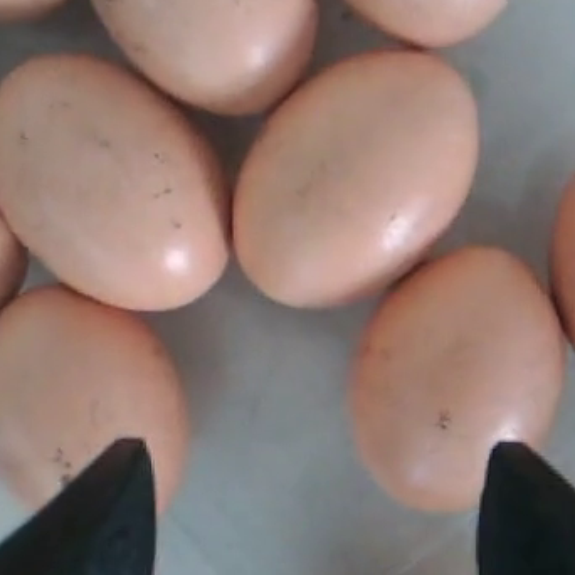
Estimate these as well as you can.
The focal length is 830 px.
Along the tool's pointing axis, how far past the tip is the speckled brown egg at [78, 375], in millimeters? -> 45 millimeters.
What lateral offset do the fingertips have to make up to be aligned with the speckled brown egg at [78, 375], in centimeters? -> Left 4.8 centimeters.
